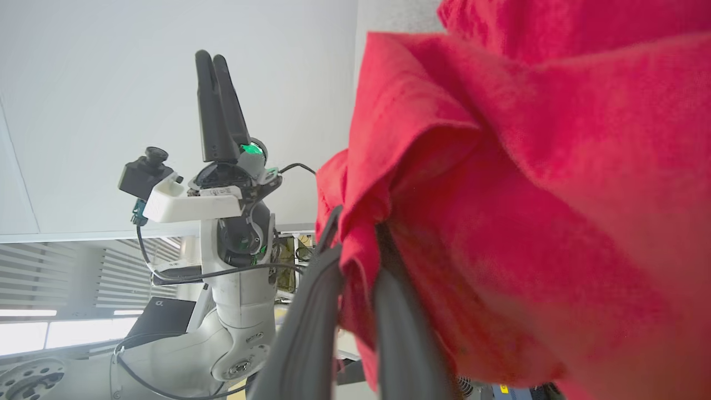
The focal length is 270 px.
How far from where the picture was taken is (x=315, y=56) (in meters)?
0.639

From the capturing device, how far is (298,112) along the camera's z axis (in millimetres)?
659

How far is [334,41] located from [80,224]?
79.1cm

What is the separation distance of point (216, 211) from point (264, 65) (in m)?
0.532

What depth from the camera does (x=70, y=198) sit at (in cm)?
66.2

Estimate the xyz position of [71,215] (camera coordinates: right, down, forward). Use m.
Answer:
(-0.727, 0.048, 0.667)

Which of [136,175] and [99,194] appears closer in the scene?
[136,175]

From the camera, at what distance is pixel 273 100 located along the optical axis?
2.125ft

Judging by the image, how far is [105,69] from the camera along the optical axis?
0.604 metres

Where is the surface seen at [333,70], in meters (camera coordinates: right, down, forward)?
(-0.051, -0.304, 0.655)

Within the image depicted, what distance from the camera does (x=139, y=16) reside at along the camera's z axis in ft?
1.935

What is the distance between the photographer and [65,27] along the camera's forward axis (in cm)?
58.1

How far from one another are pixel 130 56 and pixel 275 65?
0.329 meters

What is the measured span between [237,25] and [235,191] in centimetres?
57.4

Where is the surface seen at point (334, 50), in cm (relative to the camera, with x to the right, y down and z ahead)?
(-4.8, -35.0, 64.7)

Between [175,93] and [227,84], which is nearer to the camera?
[227,84]

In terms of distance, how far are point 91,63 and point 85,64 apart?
1.6 centimetres

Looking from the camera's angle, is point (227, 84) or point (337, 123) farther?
point (337, 123)

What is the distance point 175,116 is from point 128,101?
0.368ft

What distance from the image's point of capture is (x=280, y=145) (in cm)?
67.4

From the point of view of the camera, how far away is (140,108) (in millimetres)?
628
